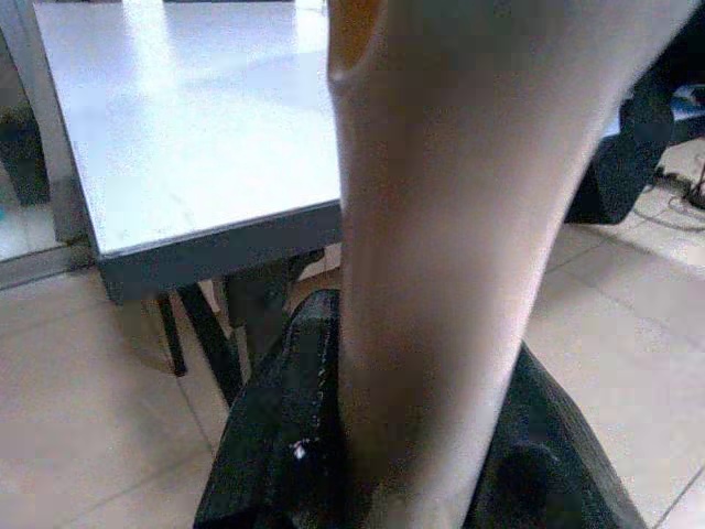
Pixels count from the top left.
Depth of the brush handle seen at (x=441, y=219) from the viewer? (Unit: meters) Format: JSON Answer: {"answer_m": 0.057}
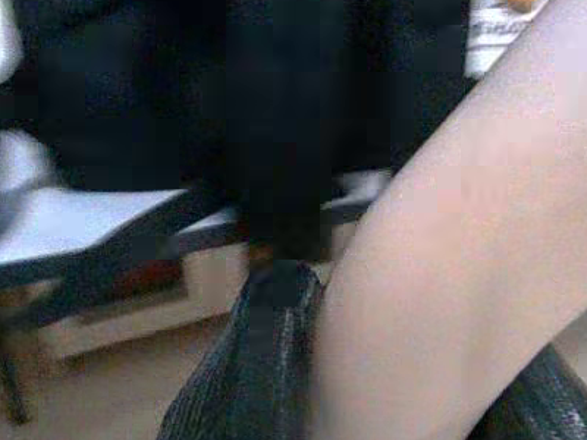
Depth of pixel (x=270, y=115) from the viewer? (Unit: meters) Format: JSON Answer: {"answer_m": 0.246}
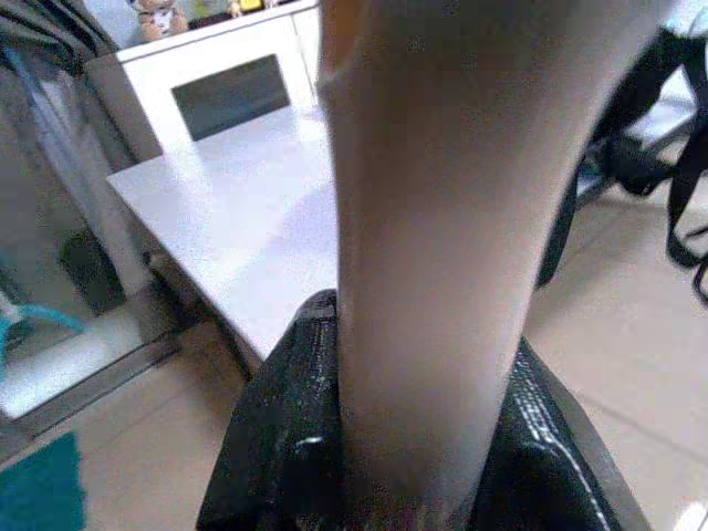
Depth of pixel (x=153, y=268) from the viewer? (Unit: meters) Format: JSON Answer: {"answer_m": 1.089}
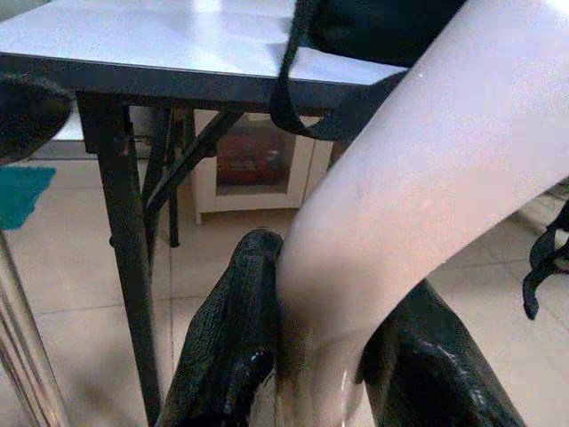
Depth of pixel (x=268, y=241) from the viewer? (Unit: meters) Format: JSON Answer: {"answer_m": 0.079}
